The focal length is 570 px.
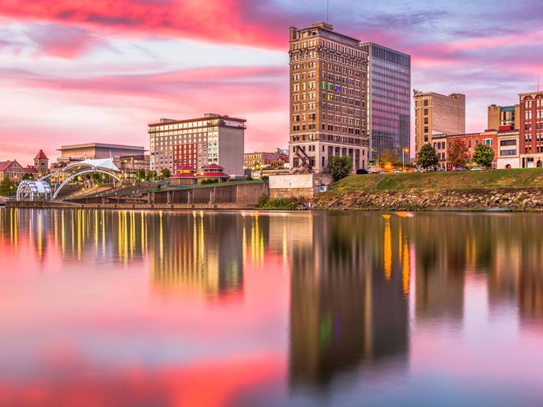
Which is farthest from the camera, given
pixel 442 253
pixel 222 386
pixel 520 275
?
pixel 442 253

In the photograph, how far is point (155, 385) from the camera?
10.2 metres

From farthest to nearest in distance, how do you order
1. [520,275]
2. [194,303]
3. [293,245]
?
1. [293,245]
2. [520,275]
3. [194,303]

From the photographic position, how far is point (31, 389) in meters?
10.1

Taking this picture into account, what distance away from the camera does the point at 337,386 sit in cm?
1004

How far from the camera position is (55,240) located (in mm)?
44709

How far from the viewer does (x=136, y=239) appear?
1710 inches

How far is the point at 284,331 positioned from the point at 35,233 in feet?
149

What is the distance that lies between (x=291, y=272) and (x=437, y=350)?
12.6 metres

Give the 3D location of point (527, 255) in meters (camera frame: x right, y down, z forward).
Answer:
(13.88, 2.81, 30.20)

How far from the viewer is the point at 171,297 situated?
18712mm

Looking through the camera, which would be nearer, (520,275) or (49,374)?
(49,374)

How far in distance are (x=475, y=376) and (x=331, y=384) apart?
2695 mm

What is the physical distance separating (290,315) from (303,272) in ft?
28.0

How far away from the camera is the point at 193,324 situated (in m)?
14.6

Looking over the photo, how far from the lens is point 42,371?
1102cm

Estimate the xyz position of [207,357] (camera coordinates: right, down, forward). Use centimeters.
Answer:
(-133, 321, 1183)

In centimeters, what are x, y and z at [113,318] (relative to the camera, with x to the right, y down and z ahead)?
(-434, 317, 1575)

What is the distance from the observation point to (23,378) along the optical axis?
10618 mm

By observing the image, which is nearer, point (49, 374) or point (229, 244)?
point (49, 374)

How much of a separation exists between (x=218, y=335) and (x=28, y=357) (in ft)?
13.4

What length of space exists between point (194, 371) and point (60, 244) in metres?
32.5

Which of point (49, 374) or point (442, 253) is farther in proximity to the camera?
point (442, 253)
